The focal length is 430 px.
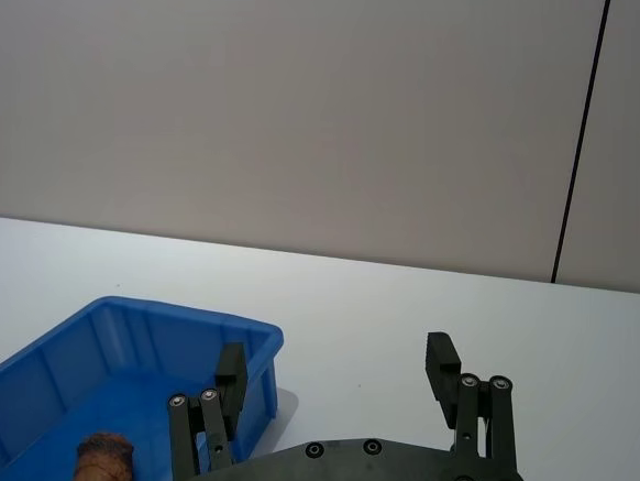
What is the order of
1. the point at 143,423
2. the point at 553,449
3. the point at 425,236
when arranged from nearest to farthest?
the point at 553,449 → the point at 143,423 → the point at 425,236

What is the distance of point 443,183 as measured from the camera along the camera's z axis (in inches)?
19.30

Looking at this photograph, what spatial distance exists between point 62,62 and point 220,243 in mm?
324

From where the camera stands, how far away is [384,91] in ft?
1.537

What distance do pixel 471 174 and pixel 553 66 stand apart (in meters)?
0.128

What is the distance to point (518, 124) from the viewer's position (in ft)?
1.438

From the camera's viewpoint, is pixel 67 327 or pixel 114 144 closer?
pixel 67 327

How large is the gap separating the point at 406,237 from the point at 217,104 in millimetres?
287

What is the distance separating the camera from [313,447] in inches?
4.37

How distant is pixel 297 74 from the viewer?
1.611 ft

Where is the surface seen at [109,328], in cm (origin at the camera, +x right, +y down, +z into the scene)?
(-18.3, 7.6, 37.6)

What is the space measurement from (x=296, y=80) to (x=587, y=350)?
15.98 inches

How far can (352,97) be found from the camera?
18.97 inches

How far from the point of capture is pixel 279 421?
34.0 centimetres

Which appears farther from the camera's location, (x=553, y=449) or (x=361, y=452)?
(x=553, y=449)

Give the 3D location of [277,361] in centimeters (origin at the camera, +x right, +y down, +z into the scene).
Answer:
(-3.9, 11.2, 40.2)

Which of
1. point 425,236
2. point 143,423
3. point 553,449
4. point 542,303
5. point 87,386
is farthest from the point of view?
point 425,236

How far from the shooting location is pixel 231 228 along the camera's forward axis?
0.616 m

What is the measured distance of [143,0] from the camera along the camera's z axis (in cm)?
51.2

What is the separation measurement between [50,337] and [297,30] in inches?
14.97

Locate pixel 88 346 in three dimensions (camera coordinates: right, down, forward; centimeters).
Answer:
(-19.3, 8.8, 36.1)

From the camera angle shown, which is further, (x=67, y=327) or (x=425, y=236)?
(x=425, y=236)

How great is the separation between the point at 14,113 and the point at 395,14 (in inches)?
22.78
